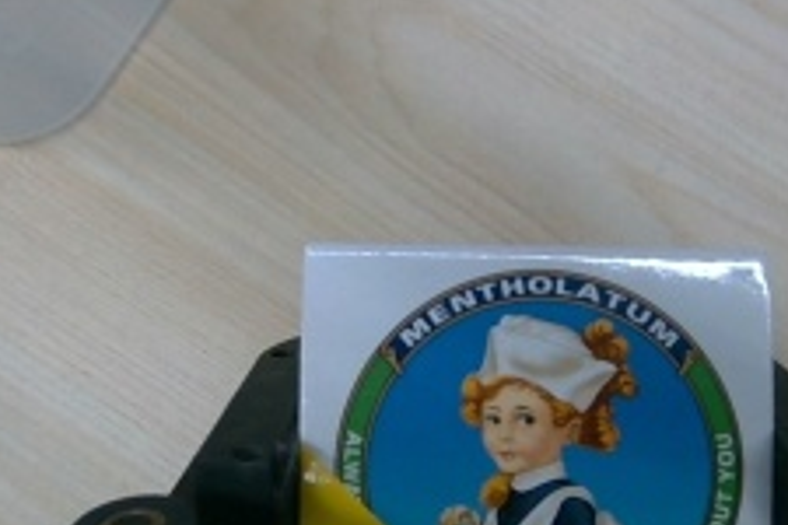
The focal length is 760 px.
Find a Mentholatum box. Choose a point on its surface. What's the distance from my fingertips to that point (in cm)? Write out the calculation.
Where the fingertips would meet: pixel (503, 390), depth ≈ 11.2 cm
Mentholatum box: pixel (541, 407), depth ≈ 7.7 cm
Ahead = object depth − fingertip depth = 7.7 − 11.2 = -3.5 cm
Right of the fingertips ≈ 0.1 cm
Down from the fingertips ≈ 0.0 cm
Total distance = √(ahead² + right² + down²) = √((-3.5)² + 0.1² + 0.0²) = 3.5 cm
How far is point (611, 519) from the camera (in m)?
0.077
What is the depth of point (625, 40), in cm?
18.1
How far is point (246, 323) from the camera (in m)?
0.181
